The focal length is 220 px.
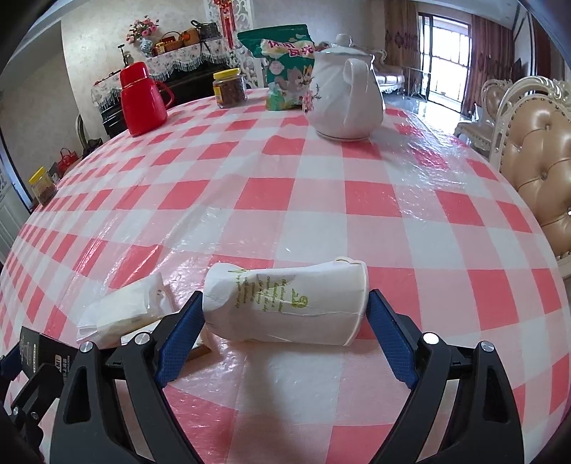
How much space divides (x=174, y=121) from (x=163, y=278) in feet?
1.86

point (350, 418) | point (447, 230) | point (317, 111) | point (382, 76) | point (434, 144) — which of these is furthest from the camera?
point (382, 76)

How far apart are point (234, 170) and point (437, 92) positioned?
221.91 inches

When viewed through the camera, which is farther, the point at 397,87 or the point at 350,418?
the point at 397,87

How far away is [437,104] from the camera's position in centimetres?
348.2

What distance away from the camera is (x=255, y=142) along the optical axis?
1.071 ft

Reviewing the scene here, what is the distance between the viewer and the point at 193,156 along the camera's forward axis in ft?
1.06

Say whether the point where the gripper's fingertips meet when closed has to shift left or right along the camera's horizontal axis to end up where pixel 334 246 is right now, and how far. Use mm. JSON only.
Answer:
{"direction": "right", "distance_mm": 37}

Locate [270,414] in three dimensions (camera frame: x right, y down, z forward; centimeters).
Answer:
(-1.0, 10.4, 9.6)

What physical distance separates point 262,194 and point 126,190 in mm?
251

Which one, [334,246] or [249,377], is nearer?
[249,377]

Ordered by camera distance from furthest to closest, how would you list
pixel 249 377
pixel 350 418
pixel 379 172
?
pixel 379 172, pixel 249 377, pixel 350 418

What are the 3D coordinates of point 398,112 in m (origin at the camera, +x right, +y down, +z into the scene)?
(0.269, -0.299, 0.423)

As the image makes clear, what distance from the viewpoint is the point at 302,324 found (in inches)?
4.18

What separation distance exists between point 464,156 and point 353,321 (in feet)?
1.24

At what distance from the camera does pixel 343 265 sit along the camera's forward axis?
4.48 inches

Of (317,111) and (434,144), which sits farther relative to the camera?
(434,144)

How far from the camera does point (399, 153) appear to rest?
276 mm

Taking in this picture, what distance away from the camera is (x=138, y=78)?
1.324 ft

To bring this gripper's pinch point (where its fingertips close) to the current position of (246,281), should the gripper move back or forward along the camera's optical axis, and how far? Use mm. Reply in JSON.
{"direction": "back", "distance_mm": 24}

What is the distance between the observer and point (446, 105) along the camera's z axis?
10.799 feet

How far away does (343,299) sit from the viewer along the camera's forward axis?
104 millimetres

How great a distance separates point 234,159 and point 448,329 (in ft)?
1.03

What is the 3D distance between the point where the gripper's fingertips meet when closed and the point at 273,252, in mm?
55

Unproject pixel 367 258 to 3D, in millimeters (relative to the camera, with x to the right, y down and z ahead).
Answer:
(62, 18, 164)

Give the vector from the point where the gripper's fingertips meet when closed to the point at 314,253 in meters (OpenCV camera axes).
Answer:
(0.020, -0.022, 0.044)

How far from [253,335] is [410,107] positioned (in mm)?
4612
